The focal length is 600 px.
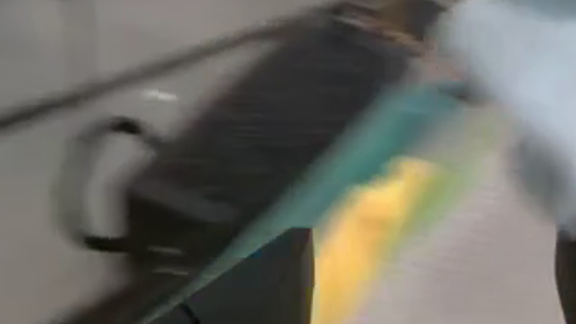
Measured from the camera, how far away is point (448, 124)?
1.102ft

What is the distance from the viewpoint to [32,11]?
2.046 meters

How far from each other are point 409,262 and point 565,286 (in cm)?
13.8

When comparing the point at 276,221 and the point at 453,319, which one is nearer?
the point at 453,319

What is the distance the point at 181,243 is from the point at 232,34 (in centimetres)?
145.7

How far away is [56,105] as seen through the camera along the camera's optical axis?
1725mm

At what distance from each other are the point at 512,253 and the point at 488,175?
47 millimetres

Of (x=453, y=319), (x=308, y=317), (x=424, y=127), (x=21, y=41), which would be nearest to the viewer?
(x=308, y=317)

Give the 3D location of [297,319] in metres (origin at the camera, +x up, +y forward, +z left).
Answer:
(-0.024, 0.092, -0.002)

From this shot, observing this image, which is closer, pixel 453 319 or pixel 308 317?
pixel 308 317

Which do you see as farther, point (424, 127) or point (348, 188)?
point (424, 127)

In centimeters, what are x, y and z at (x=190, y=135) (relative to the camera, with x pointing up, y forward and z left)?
(3.6, 84.4, 12.8)

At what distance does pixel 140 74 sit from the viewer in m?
1.875

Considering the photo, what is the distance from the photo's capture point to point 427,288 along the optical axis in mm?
223

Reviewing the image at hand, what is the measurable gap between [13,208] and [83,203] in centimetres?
14.2

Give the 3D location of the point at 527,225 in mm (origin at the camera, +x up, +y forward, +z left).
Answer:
(-30, 262, -110)

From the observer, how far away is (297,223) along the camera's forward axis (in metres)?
0.282

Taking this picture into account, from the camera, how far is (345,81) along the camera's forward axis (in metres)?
1.001

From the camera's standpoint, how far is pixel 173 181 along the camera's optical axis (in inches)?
30.30

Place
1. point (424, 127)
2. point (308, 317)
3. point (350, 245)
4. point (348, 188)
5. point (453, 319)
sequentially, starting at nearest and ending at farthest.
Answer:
1. point (308, 317)
2. point (453, 319)
3. point (350, 245)
4. point (348, 188)
5. point (424, 127)

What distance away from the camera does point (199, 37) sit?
2.080m

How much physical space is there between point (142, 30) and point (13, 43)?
37.4 cm

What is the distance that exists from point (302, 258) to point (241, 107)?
82.2 centimetres
